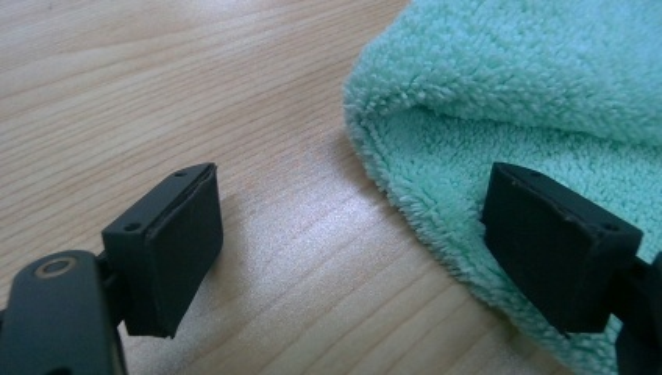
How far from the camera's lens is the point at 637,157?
0.338ft

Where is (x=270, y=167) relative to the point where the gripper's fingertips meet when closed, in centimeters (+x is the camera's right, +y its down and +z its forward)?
(-3.0, -0.8, 0.0)

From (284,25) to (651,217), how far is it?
13.8cm

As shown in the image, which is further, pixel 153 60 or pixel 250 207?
pixel 153 60

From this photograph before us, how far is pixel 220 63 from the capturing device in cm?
12.8

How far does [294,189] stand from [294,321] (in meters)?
0.039

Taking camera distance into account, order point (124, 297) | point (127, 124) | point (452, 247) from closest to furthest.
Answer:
point (124, 297) < point (452, 247) < point (127, 124)

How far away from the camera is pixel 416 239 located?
0.101m

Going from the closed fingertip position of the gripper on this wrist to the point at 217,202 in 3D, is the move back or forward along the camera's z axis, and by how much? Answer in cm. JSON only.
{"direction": "back", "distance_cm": 2.2}

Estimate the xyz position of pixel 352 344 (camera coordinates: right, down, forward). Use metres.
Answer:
(0.006, 0.043, 0.092)

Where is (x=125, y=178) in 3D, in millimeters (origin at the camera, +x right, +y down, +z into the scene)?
(-67, -3, 109)

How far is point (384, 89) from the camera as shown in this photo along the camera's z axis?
0.310ft

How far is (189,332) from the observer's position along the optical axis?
93mm

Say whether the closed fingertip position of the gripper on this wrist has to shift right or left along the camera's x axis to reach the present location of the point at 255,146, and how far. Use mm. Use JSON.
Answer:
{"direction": "left", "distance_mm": 36}

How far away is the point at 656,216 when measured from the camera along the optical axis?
9.6 centimetres

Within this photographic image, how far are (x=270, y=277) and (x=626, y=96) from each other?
11.2 cm

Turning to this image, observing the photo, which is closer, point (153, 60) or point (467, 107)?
point (467, 107)

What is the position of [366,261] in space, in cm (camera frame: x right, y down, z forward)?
(1.0, 2.2, 10.1)

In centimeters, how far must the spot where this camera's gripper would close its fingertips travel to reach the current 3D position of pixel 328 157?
1.6

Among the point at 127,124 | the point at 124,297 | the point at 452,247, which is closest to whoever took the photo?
the point at 124,297

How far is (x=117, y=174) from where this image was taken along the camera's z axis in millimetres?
110

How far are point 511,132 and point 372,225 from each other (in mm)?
52

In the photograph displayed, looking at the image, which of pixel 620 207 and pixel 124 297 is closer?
pixel 124 297

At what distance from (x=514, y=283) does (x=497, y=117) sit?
45mm

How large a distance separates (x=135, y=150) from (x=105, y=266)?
0.060 m

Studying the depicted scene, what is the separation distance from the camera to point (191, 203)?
2.98 inches

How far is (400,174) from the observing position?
98 mm
